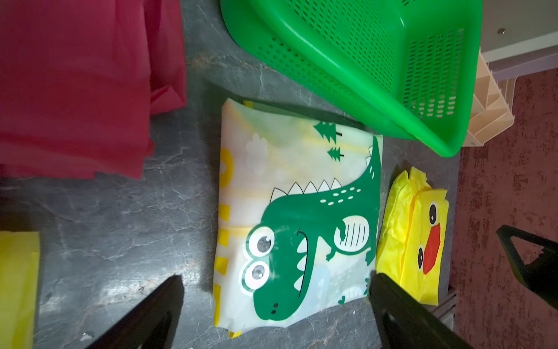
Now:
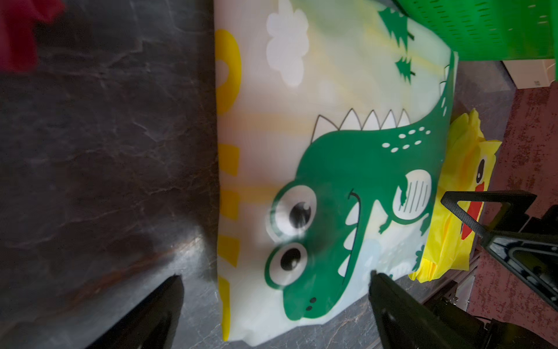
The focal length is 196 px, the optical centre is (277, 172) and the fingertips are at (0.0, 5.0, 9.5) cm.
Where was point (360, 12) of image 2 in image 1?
[301, 129]
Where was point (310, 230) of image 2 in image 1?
[271, 254]
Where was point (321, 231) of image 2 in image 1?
[278, 255]
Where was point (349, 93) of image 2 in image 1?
[294, 173]
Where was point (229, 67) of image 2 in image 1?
[227, 165]
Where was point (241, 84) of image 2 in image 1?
[232, 174]
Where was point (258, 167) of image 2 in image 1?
[239, 216]
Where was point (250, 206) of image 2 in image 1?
[235, 238]
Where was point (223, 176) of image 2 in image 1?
[220, 221]
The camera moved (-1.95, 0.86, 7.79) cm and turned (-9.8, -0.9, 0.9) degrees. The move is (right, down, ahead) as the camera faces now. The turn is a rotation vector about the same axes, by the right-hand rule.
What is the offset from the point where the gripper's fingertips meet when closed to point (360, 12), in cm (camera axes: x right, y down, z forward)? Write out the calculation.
In image 1: (301, 129)
Lens distortion: small
Corrected for the turn = (301, 129) rotated by (9.8, 0.9, -0.9) degrees = (305, 92)
Disparity in y = 92 − 12 = 80 px
Pixels from centre = 92 − 172 = -80 px
Depth = (focal length × move down − pixels from centre × move ahead) ÷ disparity = (196 × 0.86 − (-80) × 7.79) ÷ 80 = (168.56 − (-623.2)) ÷ 80 = 791.76 ÷ 80 = 9.9 cm
Right of the camera ≈ 4.2 cm
Down from the camera ≈ -7.6 cm
Offset = (right, down, depth) − fingertips = (4.2, -7.6, 9.9) − (0.0, 5.0, 9.5) = (4.2, -12.6, 0.4) cm
Between the fingers? no
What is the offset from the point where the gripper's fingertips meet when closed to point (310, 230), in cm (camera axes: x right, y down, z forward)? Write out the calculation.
In image 1: (271, 254)
Lens distortion: small
Corrected for the turn = (271, 254) rotated by (9.8, 0.9, -0.9) degrees = (275, 217)
Disparity in x = 275 − 310 = -35 px
Pixels from centre = 275 − 277 = -2 px
Depth = (focal length × move right − pixels from centre × move ahead) ÷ disparity = (196 × (-1.95) − (-2) × 7.79) ÷ (-35) = (-382.2 − (-15.58)) ÷ (-35) = -366.62 ÷ (-35) = 10.5 cm
Right of the camera ≈ 1.8 cm
Down from the camera ≈ 2.9 cm
Offset = (right, down, depth) − fingertips = (1.8, 2.9, 10.5) − (0.0, 5.0, 9.5) = (1.8, -2.1, 1.0) cm
Between the fingers? no
